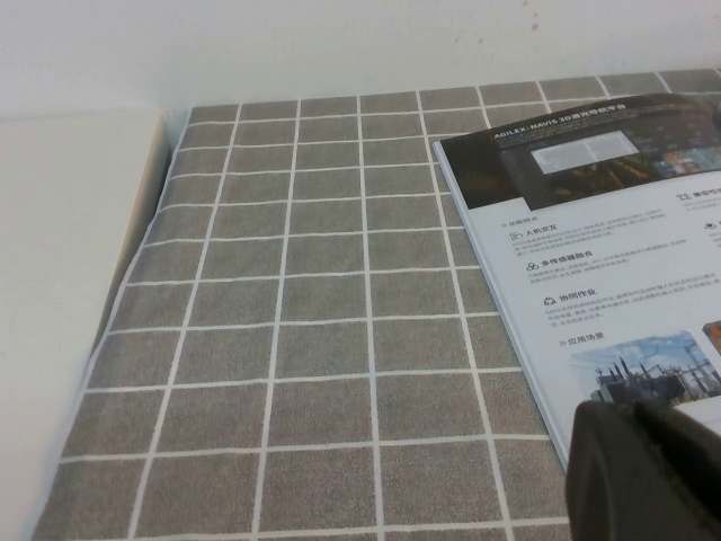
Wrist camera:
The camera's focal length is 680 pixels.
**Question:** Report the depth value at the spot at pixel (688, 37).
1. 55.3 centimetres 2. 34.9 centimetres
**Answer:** 1

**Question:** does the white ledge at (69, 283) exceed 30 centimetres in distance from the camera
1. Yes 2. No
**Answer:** 1

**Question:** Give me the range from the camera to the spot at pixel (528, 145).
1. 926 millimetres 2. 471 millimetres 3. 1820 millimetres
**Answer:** 2

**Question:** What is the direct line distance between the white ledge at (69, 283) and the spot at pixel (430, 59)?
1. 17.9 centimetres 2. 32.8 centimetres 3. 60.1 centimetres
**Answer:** 2

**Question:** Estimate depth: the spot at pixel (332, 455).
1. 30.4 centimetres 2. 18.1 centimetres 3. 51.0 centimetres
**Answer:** 1

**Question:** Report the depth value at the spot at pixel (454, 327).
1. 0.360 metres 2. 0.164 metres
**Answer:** 1

